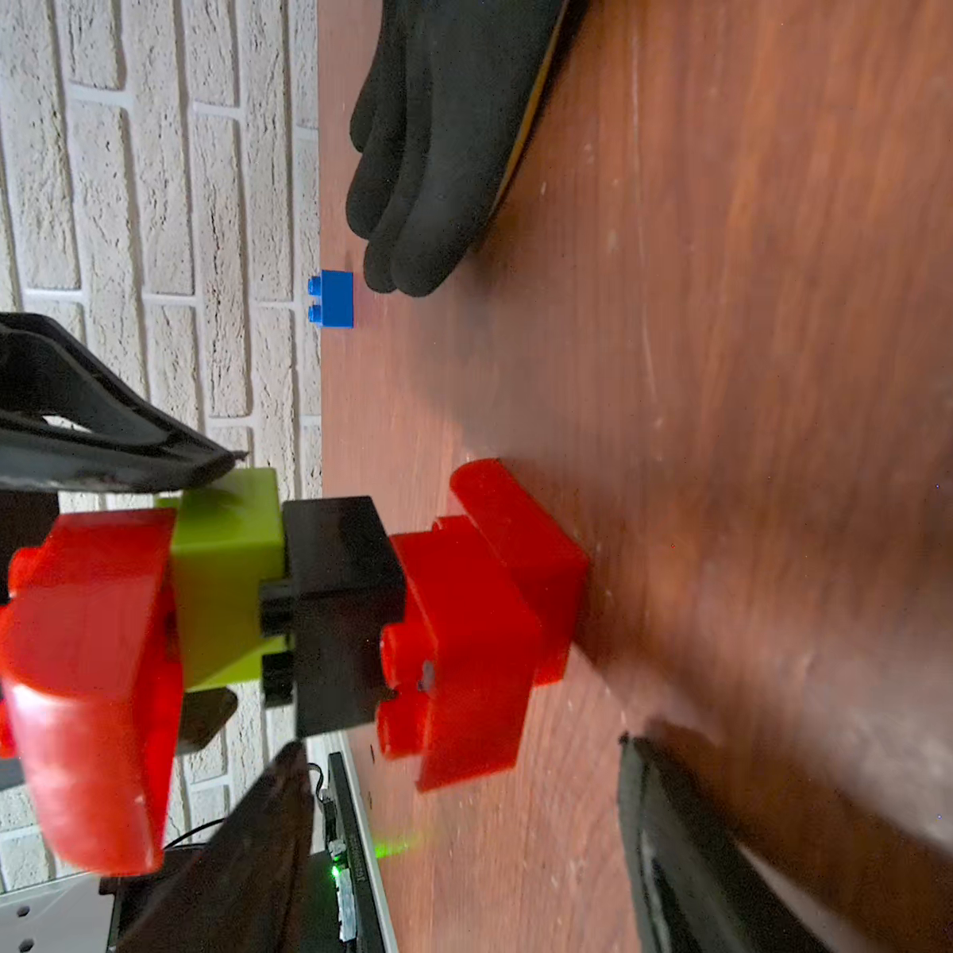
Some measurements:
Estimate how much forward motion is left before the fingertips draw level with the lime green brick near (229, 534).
Approximately 2.6 centimetres.

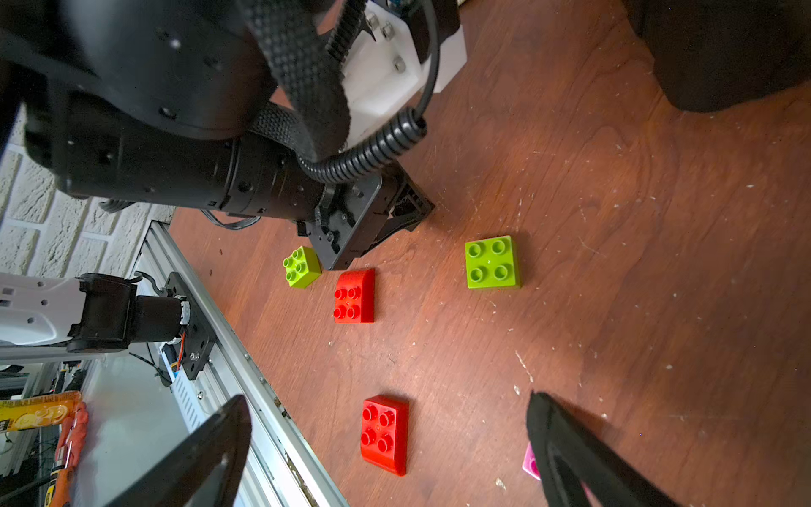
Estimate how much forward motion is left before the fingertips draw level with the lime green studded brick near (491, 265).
Approximately 10.5 centimetres.

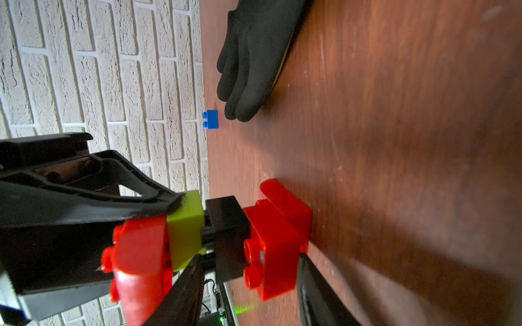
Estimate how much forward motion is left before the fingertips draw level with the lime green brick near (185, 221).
Approximately 1.8 centimetres.

